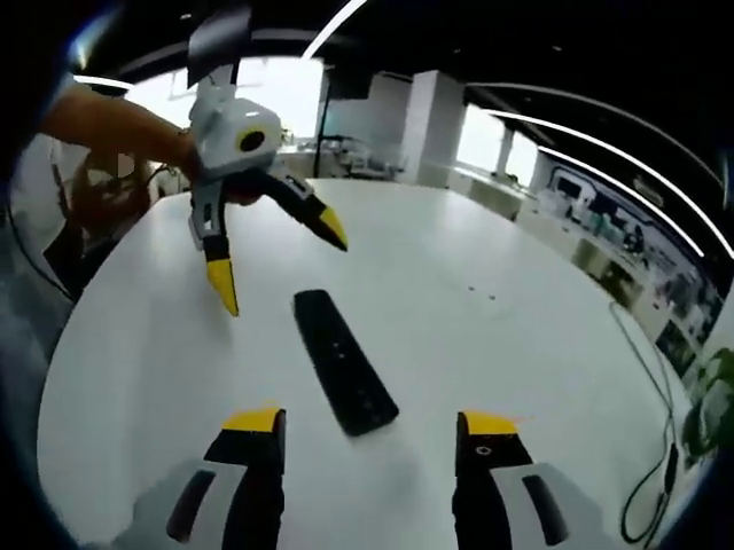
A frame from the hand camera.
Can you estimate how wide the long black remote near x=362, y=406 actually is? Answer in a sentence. I'd put it at 4.0 cm.
